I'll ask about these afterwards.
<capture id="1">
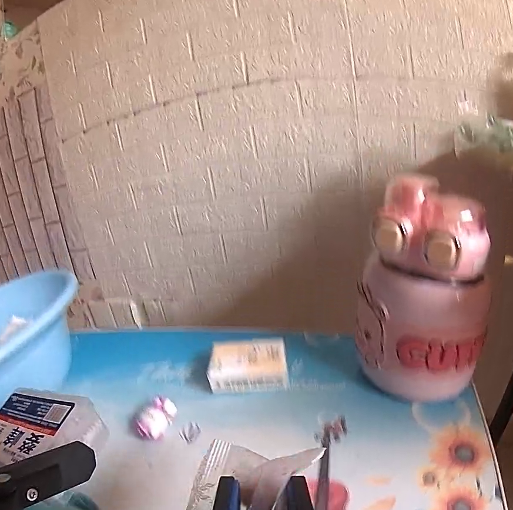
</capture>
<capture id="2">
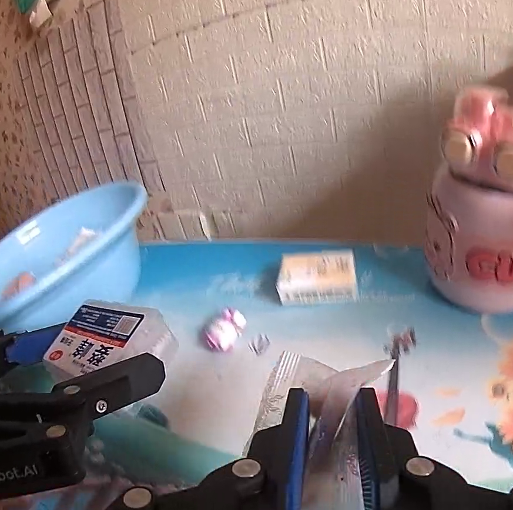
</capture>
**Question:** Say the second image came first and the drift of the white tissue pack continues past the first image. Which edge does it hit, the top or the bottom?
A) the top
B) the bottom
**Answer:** B) the bottom

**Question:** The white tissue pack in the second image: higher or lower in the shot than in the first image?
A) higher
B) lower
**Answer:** A) higher

